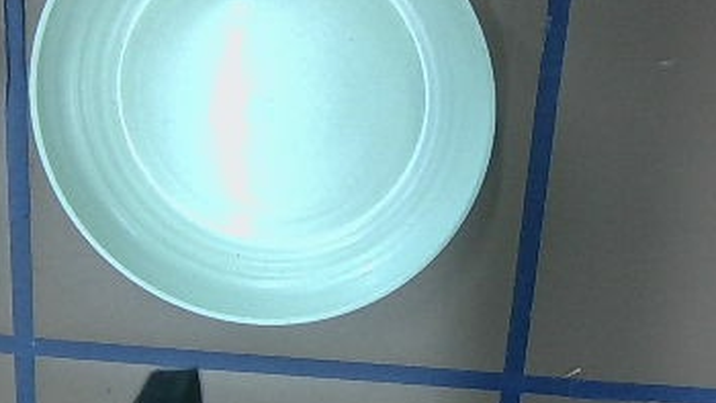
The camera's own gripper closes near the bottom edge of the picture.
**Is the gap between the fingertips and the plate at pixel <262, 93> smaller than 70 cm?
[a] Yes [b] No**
[a] Yes

